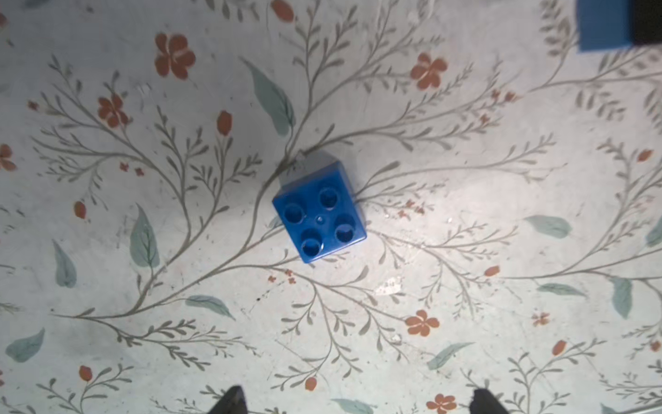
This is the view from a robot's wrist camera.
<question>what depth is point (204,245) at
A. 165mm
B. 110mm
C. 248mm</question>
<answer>A</answer>
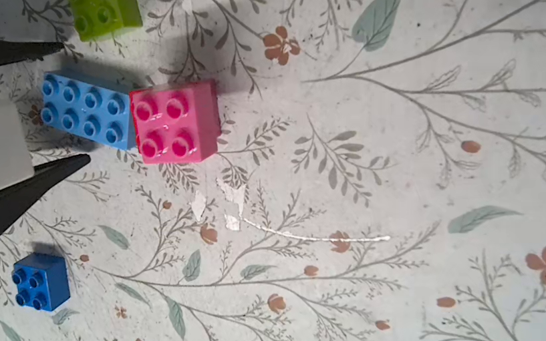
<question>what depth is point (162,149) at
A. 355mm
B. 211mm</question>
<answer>B</answer>
